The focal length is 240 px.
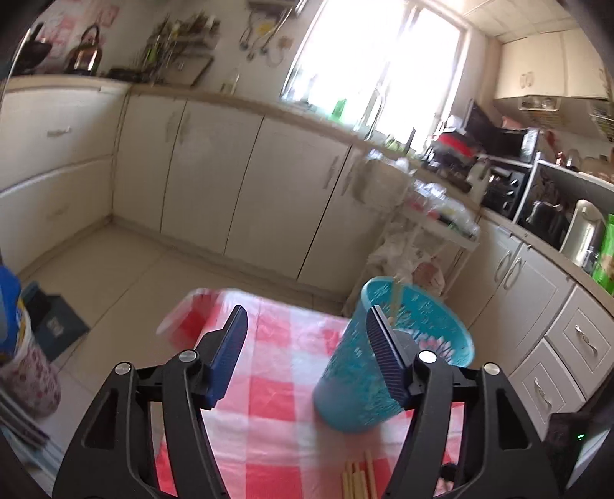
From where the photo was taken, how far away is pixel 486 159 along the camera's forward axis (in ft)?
3.218

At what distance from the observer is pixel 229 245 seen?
1.087 m

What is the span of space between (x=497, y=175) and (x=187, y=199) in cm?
172.5

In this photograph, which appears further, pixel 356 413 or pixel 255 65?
pixel 255 65

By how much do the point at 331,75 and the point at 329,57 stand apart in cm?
14.5

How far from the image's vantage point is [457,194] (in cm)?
94.9

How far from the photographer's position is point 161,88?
74.6 cm

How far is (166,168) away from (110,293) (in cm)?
61.2

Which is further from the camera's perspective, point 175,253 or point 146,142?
point 175,253

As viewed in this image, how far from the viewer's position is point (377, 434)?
0.223 metres

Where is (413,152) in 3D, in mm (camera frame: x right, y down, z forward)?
(744, -667, 1407)

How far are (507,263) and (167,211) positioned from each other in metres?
1.592

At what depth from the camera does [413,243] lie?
32.13 inches

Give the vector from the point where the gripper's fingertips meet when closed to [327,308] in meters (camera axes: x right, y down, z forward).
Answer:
(0.110, 0.261, 1.027)

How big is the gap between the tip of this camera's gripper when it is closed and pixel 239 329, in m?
0.041

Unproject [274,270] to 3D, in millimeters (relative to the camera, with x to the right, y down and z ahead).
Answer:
(-153, 102, 1138)

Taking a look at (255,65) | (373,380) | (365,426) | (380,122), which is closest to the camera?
(373,380)

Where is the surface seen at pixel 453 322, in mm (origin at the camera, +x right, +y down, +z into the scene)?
(164, 81, 216)

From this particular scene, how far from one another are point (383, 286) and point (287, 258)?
0.875 metres

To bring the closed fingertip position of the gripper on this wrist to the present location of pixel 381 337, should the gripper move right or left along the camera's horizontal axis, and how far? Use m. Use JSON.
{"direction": "right", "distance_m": 0.033}

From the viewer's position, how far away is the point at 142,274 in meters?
0.859

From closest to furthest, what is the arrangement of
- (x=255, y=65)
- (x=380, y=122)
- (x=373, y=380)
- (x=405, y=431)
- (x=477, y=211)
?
(x=373, y=380) → (x=405, y=431) → (x=477, y=211) → (x=255, y=65) → (x=380, y=122)

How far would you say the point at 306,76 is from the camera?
1.269m

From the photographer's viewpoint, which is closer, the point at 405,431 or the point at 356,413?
the point at 356,413

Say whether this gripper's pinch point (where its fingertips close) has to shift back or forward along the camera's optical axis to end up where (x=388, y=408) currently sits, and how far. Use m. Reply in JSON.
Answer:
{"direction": "forward", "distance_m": 0.049}

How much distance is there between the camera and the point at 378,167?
2.586ft
